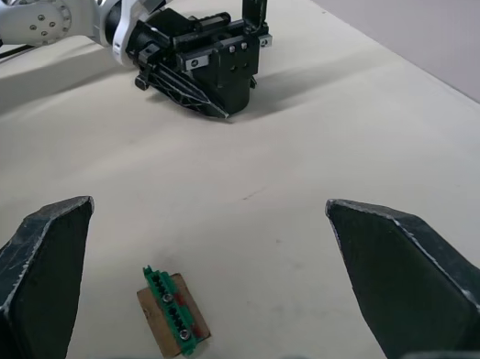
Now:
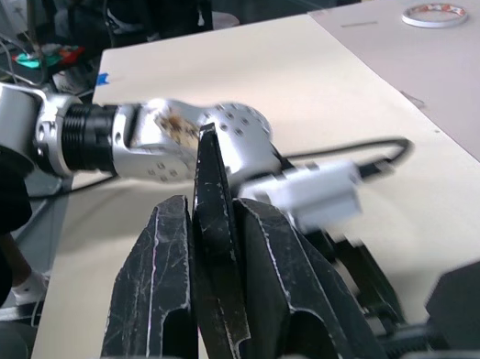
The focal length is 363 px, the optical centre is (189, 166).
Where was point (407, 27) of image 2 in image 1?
out of view
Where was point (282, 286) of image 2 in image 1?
on the gripper
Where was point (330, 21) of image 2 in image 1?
out of view
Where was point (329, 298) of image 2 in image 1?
on the gripper
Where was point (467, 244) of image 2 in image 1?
[364, 86]
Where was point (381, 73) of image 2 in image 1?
out of view
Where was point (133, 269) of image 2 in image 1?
on the gripper
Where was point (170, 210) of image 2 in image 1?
on the gripper
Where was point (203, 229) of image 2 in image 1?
on the gripper
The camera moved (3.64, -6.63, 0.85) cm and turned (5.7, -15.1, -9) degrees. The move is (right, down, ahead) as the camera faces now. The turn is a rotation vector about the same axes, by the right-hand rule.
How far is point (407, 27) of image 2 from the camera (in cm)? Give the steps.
Match in image 1: out of view, so can't triangulate
Depth ≈ 56.5 cm
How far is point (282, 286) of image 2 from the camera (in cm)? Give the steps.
Match in image 1: it moves with the camera, so can't triangulate
Depth ≈ 6.1 cm
